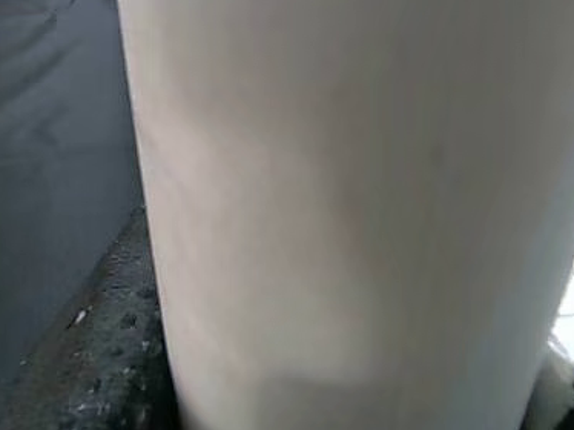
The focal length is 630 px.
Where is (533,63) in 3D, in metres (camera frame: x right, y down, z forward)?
(0.019, -0.011, 0.047)

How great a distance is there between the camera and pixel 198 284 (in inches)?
2.19

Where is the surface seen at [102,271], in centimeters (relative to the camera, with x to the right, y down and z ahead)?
(-2.1, 0.6, 7.2)

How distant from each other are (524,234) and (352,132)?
1.9cm

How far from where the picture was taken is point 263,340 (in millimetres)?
56

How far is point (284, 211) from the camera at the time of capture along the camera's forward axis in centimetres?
5.4

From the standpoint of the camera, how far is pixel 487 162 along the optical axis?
0.05 m

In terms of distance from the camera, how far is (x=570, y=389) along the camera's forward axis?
63 millimetres

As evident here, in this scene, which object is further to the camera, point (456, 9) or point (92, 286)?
point (92, 286)

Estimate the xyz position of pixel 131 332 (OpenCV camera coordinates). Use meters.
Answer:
(-0.015, 0.011, 0.062)

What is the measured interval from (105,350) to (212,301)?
0.01 metres

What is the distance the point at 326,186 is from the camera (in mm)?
52

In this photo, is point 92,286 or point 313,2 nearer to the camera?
point 313,2

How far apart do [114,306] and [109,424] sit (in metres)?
0.01

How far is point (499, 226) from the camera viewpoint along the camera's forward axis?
55 millimetres

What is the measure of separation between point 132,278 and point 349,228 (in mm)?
27

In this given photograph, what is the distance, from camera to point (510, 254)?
57mm

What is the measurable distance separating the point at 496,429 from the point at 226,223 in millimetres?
33

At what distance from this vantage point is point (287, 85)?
49 millimetres

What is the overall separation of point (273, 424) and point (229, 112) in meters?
0.03
